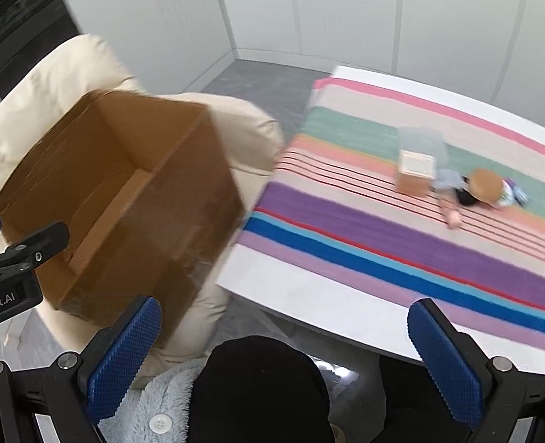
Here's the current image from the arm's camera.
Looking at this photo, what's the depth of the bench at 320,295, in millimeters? Roughly 370mm.
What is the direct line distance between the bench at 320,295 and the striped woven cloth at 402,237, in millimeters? That's roughly 140mm.
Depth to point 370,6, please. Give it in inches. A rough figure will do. 36in, roughly.
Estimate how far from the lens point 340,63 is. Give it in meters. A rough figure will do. 1.25m or so.
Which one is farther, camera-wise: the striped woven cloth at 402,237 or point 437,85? Point 437,85.
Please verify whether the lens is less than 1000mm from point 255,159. yes
